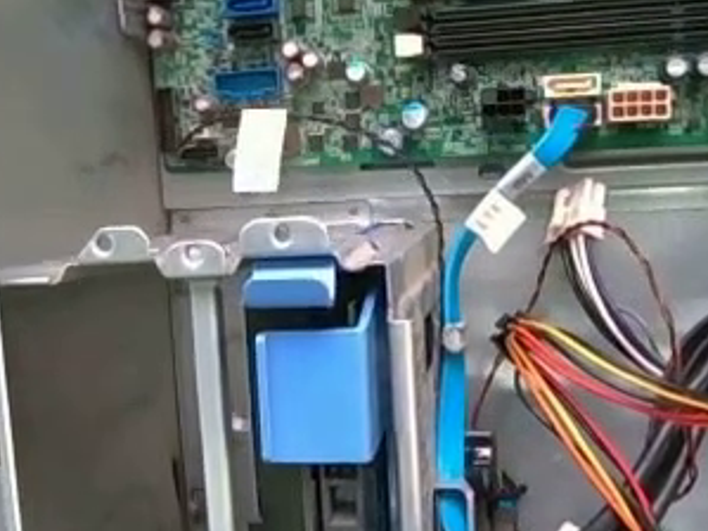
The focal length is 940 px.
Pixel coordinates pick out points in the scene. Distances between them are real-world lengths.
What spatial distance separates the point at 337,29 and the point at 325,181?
51mm

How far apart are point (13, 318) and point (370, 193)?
0.137 meters

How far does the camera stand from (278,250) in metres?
0.176

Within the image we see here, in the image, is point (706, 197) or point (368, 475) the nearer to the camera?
point (368, 475)

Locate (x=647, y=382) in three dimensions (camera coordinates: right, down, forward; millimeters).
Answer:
(78, 31, 247)

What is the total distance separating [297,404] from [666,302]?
6.99 inches

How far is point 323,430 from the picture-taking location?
181 millimetres

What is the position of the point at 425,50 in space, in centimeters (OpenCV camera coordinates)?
(2.2, -6.6, 29.2)

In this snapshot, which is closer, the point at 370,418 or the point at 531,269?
the point at 370,418

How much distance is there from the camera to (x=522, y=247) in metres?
0.319

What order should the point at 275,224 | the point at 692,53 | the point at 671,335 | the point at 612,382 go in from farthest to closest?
the point at 671,335 → the point at 692,53 → the point at 612,382 → the point at 275,224

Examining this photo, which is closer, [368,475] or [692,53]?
[368,475]

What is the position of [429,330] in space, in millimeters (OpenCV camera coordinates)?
(19, 17, 240)

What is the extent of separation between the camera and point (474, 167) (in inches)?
12.57

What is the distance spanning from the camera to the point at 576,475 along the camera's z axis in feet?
1.078

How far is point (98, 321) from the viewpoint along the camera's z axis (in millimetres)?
282

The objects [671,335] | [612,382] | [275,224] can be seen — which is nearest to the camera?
[275,224]

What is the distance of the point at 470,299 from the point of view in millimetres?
323

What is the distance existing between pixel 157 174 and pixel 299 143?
5.5 centimetres

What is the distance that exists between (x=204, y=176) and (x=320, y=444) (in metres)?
0.169

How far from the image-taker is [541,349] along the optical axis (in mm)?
265

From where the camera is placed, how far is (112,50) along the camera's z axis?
0.299m

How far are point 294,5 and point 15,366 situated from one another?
0.495 feet
